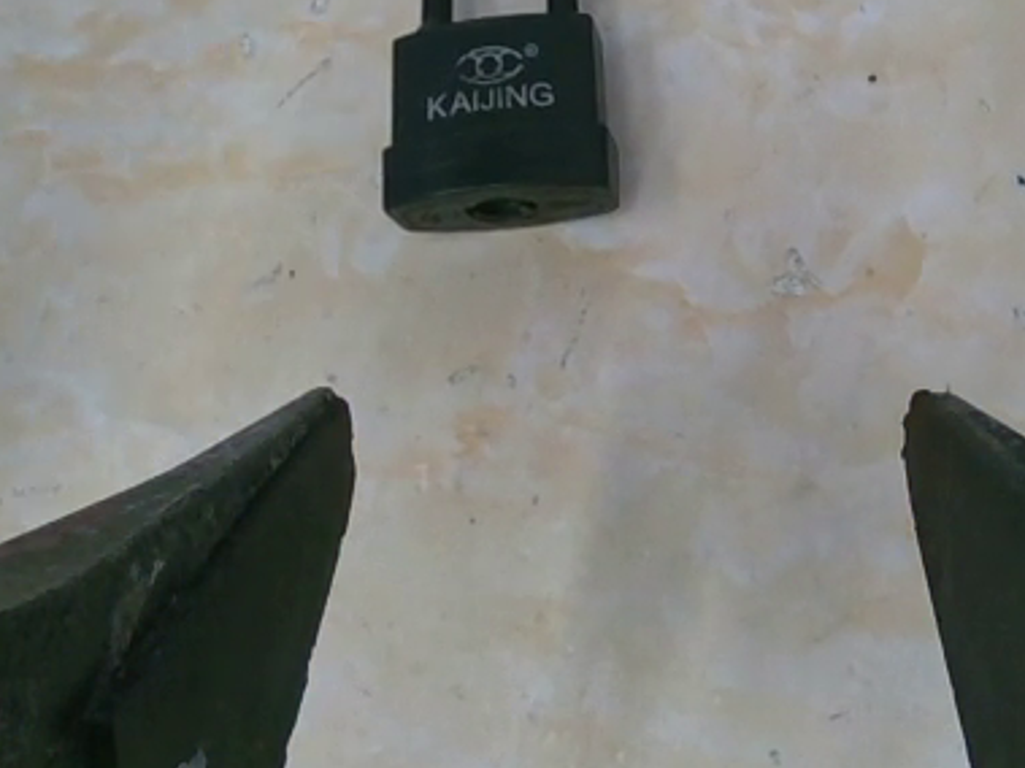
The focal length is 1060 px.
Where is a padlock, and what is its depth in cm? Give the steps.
Location: (504, 144)
Edge pixels: (396, 67), (601, 67)
Size in pixels = 601 - 396 = 205 px
Physical size ~ 5.2 cm
Distance from the camera = focal length * physical size / size in pixels = 1060 * 5.2 / 205 = 26.9 cm
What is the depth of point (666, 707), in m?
0.247
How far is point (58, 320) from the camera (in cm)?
28.7
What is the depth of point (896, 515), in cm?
25.0
